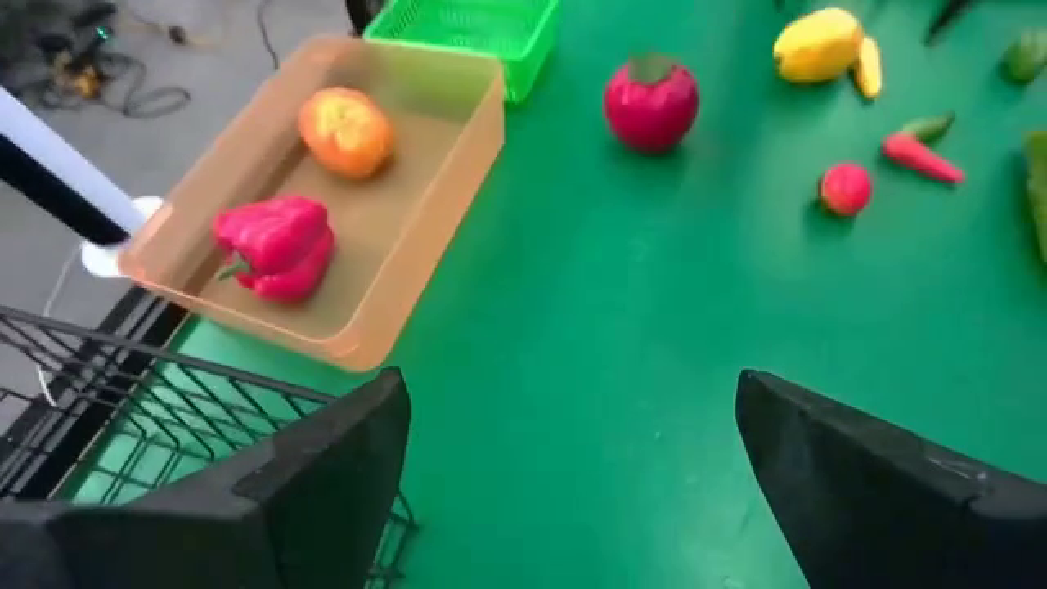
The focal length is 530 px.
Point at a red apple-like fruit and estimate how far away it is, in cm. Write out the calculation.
Position in the image: (650, 100)
Endpoints: (618, 69), (683, 134)
Apparent size = sqrt((683 - 618)^2 + (134 - 69)^2) = 92 px
Real size ≈ 6.7 cm
Depth = focal length * real size / apparent size = 530 * 6.7 / 92 = 38.6 cm
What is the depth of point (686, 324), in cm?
34.4
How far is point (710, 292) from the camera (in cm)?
35.4
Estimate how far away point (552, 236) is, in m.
0.39
